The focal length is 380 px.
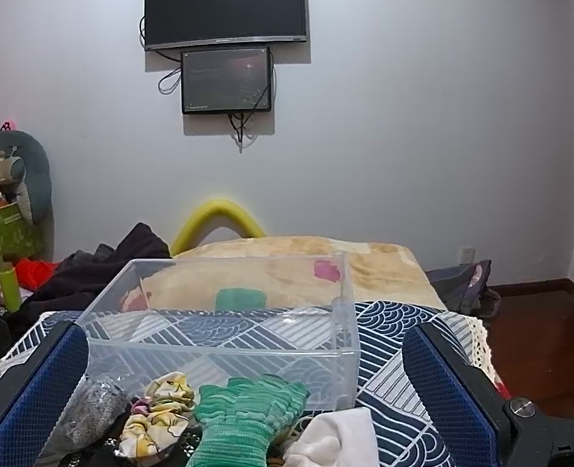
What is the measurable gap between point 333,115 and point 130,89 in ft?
3.14

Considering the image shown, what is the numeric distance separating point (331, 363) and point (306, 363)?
18 mm

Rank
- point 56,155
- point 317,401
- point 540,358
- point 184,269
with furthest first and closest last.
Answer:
1. point 56,155
2. point 540,358
3. point 184,269
4. point 317,401

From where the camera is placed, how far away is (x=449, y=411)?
86 millimetres

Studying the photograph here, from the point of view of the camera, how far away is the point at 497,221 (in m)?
1.81

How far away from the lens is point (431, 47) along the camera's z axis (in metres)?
1.55

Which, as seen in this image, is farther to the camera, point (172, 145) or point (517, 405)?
point (172, 145)

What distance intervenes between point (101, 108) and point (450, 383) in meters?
1.88

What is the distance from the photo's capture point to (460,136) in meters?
1.68

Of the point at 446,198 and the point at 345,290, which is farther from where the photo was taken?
the point at 446,198

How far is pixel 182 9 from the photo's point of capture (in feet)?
4.65

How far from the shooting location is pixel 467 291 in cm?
160.6

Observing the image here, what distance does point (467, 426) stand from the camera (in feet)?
0.25

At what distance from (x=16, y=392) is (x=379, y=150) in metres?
1.75

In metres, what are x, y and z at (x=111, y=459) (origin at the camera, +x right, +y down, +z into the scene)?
(-0.124, 0.170, 0.221)

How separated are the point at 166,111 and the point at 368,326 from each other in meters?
1.52

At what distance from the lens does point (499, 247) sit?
1.86 meters

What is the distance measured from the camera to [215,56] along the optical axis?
1.48 metres

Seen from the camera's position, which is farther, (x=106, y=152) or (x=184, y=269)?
(x=106, y=152)

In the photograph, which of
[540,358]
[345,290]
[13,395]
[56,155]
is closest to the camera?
[13,395]

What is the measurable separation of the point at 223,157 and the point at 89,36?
3.059 feet

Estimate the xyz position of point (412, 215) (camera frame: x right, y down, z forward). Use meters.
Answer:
(0.623, -0.085, 1.792)

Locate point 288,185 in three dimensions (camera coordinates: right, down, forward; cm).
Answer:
(0.8, -22.0, 173.2)
